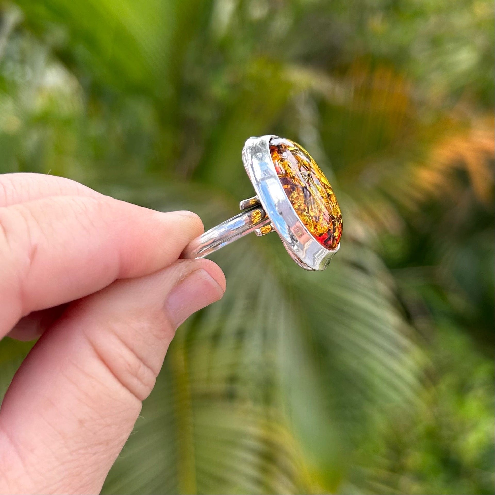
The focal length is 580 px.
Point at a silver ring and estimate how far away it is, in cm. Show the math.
Position in the image: (281, 205)
Edge pixels: (187, 245), (334, 197)
Span in the image = sqrt((334 - 187)^2 + (245 - 197)^2) = 155 px
Actual span: about 2.7 cm
Distance from the camera = focal length * actual span / span in the image = 580 * 2.7 / 155 = 10.1 cm
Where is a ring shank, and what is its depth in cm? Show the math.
Position in the image: (226, 232)
Edge pixels: (180, 256), (265, 213)
Span in the image = sqrt((265 - 180)^2 + (256 - 213)^2) = 95 px
Actual span: about 1.7 cm
Distance from the camera = focal length * actual span / span in the image = 580 * 1.7 / 95 = 10.4 cm
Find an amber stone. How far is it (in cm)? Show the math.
Position in the image: (308, 191)
Edge pixels: (278, 137), (337, 244)
Span in the image = sqrt((337 - 278)^2 + (244 - 137)^2) = 122 px
Actual span: about 2.1 cm
Distance from the camera = focal length * actual span / span in the image = 580 * 2.1 / 122 = 10.0 cm
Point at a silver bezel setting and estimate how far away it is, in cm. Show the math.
Position in the image: (282, 207)
Edge pixels: (247, 140), (316, 269)
Span in the image = sqrt((316 - 247)^2 + (269 - 140)^2) = 146 px
Actual span: about 2.4 cm
Distance from the camera = focal length * actual span / span in the image = 580 * 2.4 / 146 = 9.5 cm
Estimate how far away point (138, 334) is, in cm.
9.6
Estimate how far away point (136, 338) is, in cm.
9.6
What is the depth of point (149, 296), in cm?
9.8
